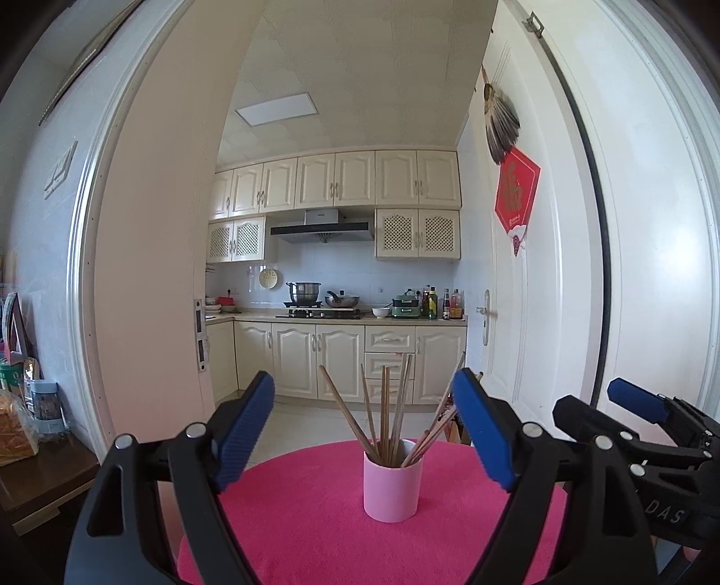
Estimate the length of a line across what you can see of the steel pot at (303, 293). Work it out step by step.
Actual size: about 26.6 cm
Edges: (289, 294), (318, 294)
Size in pixels = 318 - 289 = 29 px
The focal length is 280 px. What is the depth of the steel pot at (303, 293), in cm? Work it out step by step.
Distance from the camera = focal length * actual size / size in pixels = 280 * 26.6 / 29 = 256.8 cm
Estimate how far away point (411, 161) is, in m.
2.224
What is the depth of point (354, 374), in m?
2.231
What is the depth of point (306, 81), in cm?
131.1
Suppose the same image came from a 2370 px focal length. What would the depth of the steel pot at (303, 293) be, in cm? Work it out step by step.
Distance from the camera = focal length * actual size / size in pixels = 2370 * 26.6 / 29 = 2173.9 cm
